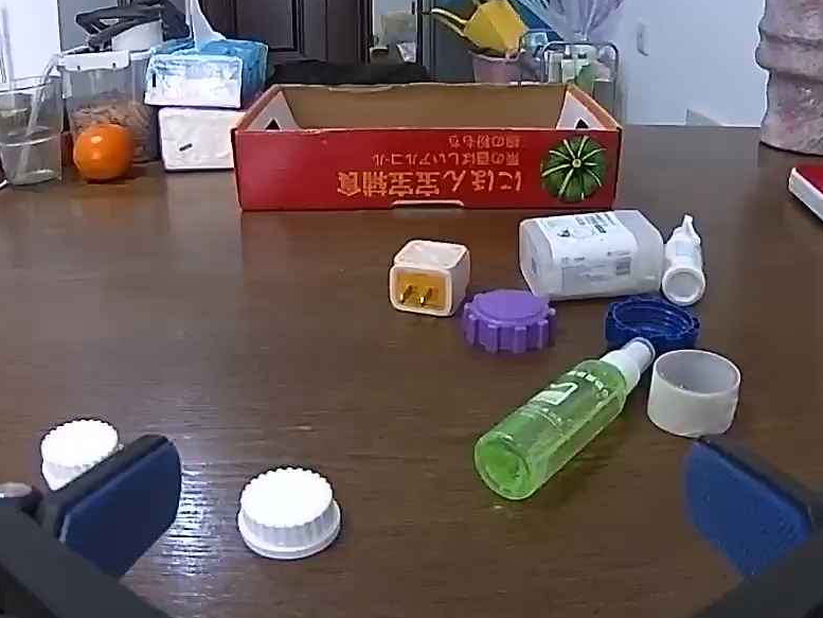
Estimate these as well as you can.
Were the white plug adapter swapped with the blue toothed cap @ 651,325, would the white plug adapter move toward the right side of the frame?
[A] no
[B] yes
[B] yes
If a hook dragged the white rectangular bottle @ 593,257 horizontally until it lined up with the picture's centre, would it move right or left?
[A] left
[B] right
[A] left
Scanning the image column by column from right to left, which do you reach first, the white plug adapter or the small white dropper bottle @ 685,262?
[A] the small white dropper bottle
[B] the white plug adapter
[A] the small white dropper bottle
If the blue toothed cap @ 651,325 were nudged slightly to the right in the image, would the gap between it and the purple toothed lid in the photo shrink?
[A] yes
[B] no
[B] no
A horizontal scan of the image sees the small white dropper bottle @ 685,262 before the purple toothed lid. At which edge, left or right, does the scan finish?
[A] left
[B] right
[A] left
